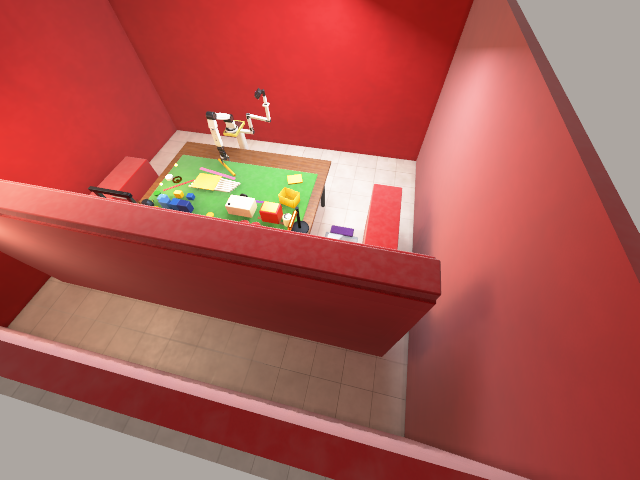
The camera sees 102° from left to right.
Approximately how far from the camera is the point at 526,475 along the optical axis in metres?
0.869

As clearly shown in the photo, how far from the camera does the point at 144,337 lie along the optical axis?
2733mm

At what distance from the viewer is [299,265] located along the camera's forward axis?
52.51 inches

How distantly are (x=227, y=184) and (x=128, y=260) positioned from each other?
4.356ft

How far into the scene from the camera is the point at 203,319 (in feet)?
9.262

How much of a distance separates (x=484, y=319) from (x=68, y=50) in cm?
469.8

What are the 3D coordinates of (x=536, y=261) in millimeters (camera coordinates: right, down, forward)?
(831, 83, 1005)

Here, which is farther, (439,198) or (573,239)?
(439,198)

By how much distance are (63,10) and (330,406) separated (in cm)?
491.3

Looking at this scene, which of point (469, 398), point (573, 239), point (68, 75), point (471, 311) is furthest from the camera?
point (68, 75)

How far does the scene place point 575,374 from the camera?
2.489 feet

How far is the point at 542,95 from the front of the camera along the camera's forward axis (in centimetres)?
115.6

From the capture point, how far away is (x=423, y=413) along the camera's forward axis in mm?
1890

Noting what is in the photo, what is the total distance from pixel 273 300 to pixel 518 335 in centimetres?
135.5

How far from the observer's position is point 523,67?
1.362 meters

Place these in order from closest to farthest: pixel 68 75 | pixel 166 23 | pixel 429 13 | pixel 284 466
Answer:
pixel 284 466
pixel 429 13
pixel 68 75
pixel 166 23

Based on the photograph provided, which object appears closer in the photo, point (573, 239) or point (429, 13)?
point (573, 239)

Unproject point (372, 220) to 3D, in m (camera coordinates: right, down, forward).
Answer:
(0.503, -0.187, 2.506)

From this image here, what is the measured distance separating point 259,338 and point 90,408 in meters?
1.597

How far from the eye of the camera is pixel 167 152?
172.34 inches

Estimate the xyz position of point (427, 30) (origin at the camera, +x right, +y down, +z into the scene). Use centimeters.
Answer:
(114.1, -222.4, 277.8)

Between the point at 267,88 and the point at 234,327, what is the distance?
3.209m
